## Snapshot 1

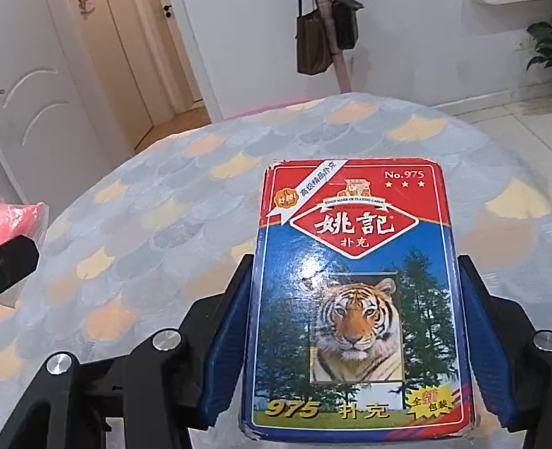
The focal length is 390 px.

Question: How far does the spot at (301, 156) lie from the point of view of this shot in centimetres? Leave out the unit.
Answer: 39.0

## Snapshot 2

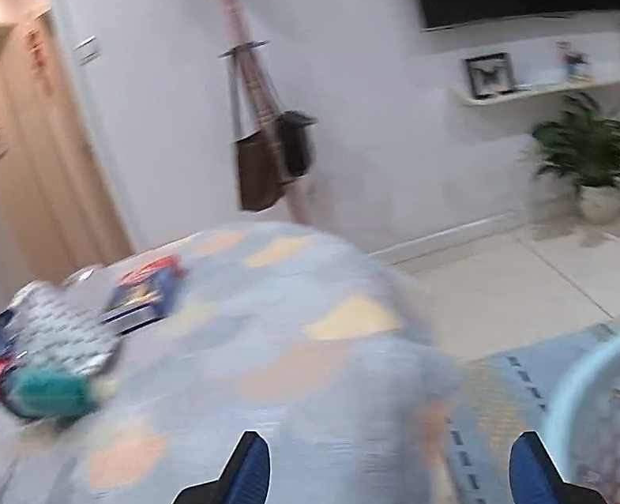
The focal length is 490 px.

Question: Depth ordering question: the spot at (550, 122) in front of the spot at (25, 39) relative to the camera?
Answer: yes

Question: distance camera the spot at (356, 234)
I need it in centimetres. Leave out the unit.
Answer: 195.9

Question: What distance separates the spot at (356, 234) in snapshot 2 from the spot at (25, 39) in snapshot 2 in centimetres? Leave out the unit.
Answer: 274.7

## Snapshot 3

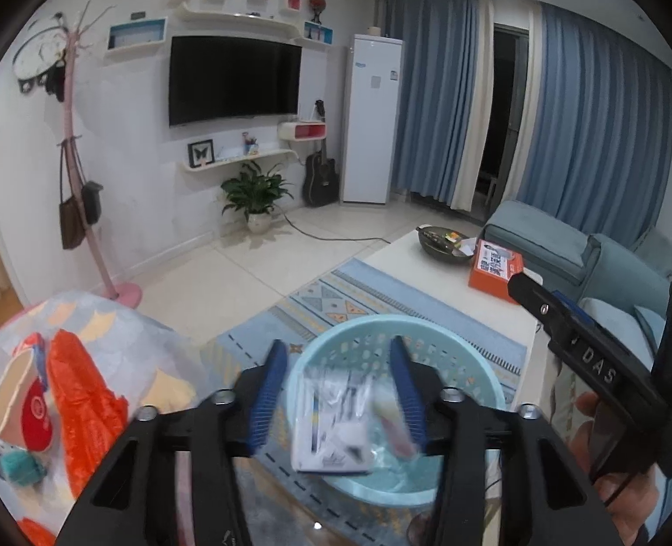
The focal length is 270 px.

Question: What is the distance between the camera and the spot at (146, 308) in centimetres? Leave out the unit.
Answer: 122.9

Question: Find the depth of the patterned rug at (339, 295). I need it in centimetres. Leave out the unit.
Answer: 82.3

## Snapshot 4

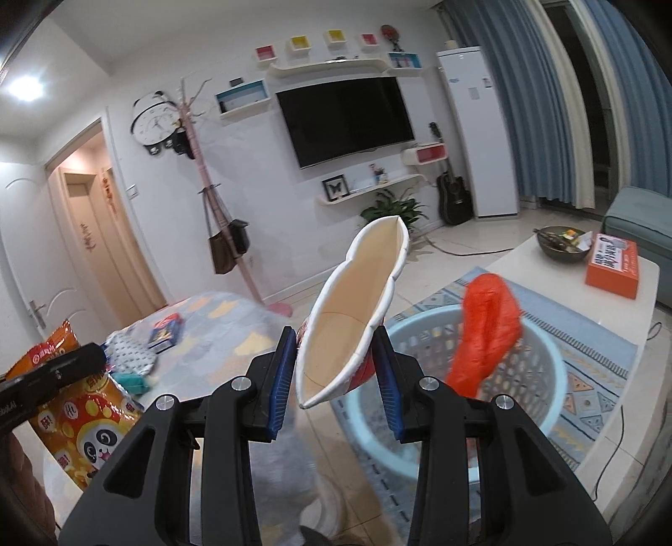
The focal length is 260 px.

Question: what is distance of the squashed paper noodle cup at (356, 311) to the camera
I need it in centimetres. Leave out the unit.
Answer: 8.9

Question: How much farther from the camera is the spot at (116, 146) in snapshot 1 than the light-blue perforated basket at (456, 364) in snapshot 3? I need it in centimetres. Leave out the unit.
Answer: 195.7

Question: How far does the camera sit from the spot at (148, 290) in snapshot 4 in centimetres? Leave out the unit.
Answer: 272.6

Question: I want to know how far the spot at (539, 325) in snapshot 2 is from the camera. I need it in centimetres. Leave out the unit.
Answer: 132.3

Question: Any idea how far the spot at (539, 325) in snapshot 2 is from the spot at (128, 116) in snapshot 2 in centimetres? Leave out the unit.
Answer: 164.0

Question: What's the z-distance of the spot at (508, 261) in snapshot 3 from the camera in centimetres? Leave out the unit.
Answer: 93.4

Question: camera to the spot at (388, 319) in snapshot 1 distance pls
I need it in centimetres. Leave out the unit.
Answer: 9.6

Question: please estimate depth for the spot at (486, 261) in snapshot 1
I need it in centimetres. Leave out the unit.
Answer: 21.2

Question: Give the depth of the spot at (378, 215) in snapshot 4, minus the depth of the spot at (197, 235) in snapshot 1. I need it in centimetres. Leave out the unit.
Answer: 159.7

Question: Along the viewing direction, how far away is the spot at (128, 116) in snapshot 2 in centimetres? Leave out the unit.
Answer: 175.6

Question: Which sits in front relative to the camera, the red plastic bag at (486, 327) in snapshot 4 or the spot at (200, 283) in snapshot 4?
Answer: red plastic bag at (486, 327) in snapshot 4

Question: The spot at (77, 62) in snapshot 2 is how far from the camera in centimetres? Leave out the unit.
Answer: 166.8

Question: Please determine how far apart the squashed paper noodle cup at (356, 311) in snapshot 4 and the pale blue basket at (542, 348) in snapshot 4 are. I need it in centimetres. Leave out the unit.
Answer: 30.2

